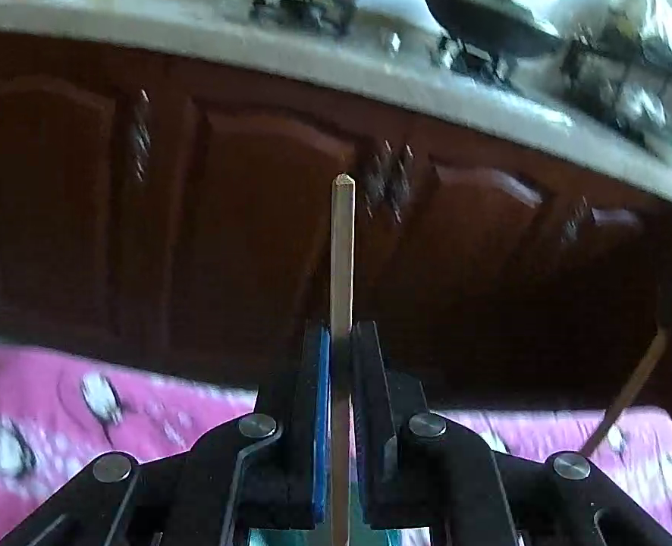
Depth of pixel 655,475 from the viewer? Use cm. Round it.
about 48 centimetres
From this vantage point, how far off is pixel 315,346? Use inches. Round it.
about 5 inches
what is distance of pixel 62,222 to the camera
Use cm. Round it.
about 75 centimetres
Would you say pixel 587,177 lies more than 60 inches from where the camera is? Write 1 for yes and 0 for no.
0
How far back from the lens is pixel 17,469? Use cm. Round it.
about 30 centimetres
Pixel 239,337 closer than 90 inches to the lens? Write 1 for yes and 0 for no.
1
